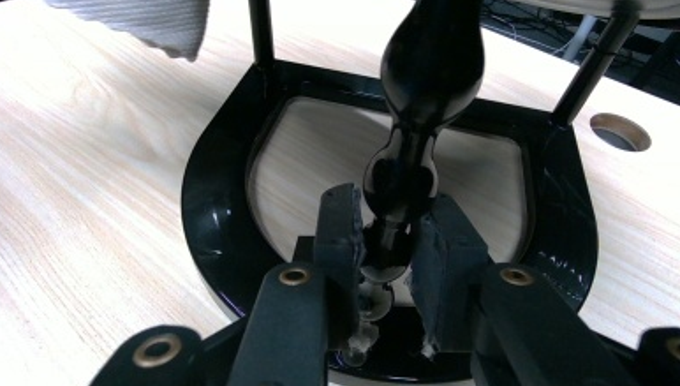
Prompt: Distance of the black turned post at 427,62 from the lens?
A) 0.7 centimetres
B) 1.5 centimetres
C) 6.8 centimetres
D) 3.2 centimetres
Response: C) 6.8 centimetres

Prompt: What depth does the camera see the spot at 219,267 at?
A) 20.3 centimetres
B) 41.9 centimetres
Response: A) 20.3 centimetres

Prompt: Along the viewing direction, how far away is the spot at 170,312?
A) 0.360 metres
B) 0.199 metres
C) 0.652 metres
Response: B) 0.199 metres

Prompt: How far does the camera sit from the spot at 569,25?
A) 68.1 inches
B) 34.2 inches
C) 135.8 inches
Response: A) 68.1 inches

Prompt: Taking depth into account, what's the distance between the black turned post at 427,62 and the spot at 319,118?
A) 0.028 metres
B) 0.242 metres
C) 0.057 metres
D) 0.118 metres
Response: B) 0.242 metres

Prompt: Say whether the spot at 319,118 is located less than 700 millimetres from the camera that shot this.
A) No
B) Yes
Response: B) Yes

